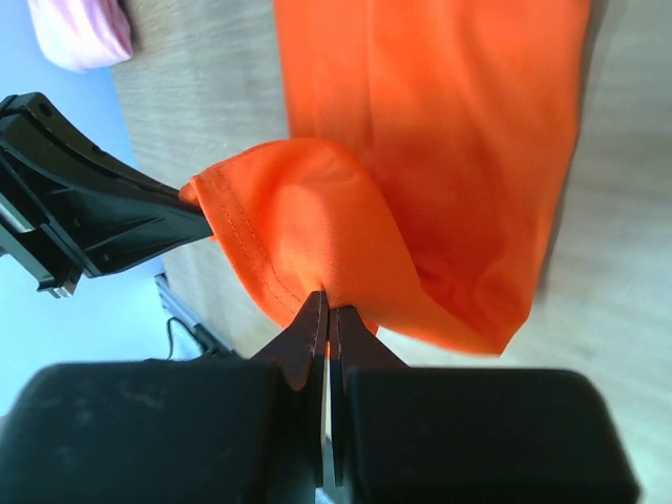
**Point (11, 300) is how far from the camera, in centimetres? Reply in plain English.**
The depth of point (11, 300) is 69.9 cm.

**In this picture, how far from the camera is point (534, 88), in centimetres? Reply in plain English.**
In camera coordinates, point (534, 88) has a depth of 17.0 cm.

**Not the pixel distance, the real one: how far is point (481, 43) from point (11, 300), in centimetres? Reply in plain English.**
Between point (481, 43) and point (11, 300), the distance is 83.2 cm.

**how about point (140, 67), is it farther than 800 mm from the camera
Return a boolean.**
false

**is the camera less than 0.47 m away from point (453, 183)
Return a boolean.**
true

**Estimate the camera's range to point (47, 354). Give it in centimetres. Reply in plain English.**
The depth of point (47, 354) is 76.1 cm.

